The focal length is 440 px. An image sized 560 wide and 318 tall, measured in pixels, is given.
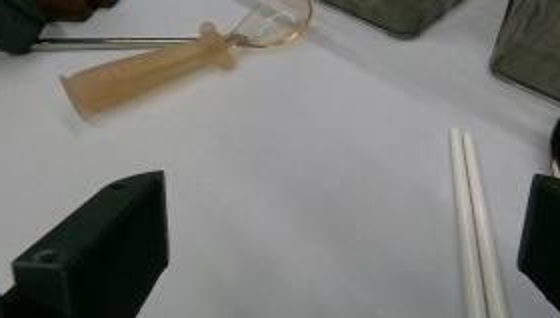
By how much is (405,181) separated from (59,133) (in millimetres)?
156

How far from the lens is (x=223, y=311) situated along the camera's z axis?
0.14 meters

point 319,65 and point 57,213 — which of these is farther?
point 319,65

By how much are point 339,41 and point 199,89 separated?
0.259ft

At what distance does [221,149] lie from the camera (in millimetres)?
188

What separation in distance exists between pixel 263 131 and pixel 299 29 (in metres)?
0.08

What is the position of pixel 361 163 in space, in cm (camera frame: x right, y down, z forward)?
(3.3, 0.2, 17.6)

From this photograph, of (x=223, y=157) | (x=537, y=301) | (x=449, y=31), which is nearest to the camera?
(x=537, y=301)

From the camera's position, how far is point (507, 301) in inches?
5.25

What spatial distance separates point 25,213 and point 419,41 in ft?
0.66

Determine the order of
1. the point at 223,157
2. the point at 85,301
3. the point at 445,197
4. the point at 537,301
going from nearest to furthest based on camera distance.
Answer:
1. the point at 85,301
2. the point at 537,301
3. the point at 445,197
4. the point at 223,157

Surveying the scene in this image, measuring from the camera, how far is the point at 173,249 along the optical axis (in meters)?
0.16

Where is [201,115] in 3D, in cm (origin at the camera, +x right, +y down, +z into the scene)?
(-3.6, -2.0, 20.3)

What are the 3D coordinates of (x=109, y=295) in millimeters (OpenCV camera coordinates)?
(-27, 21, 69)

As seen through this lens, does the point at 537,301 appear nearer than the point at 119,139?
Yes

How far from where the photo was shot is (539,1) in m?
0.17

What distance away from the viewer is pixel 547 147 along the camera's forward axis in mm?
173

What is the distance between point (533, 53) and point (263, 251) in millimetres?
144

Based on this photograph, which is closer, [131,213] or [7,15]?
[131,213]

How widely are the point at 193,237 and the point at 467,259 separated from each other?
0.10 metres

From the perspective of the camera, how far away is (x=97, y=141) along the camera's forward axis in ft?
0.65

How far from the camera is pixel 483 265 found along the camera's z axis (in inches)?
5.59

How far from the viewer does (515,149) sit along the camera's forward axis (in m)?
0.17
